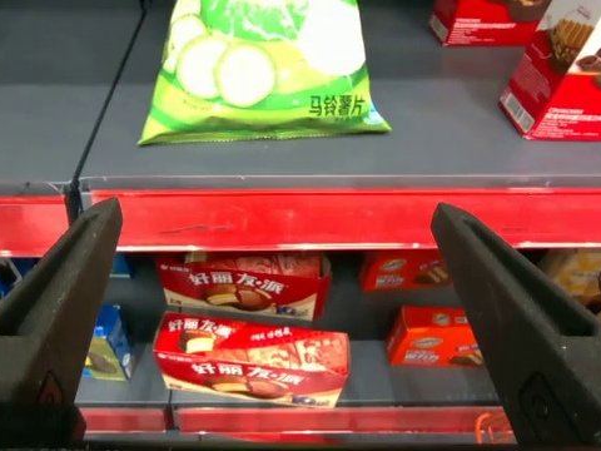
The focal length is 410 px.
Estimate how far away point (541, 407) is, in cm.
7.7
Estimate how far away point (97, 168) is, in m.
0.274
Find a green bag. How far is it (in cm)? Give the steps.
Position in the image: (253, 63)
Endpoints: (160, 72), (364, 64)
Apparent size = sqrt((364 - 160)**2 + (72 - 64)**2) = 204 px
Real size ~ 13.4 cm
Depth = focal length * real size / apparent size = 410 * 13.4 / 204 = 26.9 cm
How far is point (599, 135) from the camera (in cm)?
28.1
